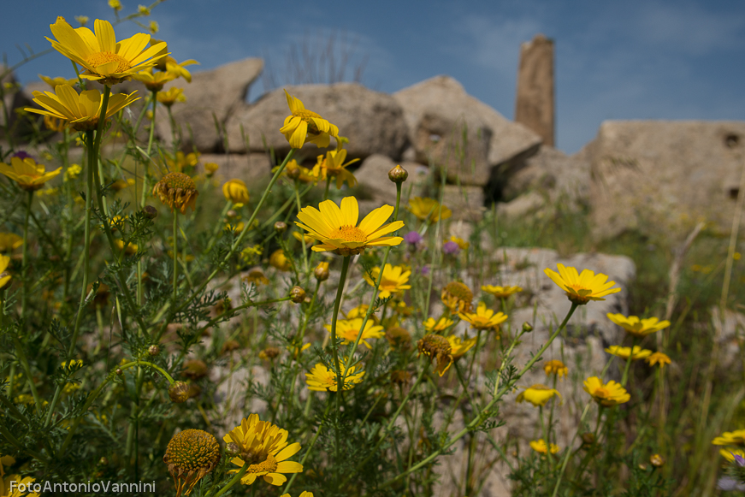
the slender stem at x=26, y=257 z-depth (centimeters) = 34.1
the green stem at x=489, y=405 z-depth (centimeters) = 26.7
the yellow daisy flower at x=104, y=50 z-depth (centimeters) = 23.3
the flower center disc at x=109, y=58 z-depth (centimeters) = 22.9
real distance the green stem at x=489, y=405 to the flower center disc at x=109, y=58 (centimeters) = 25.2
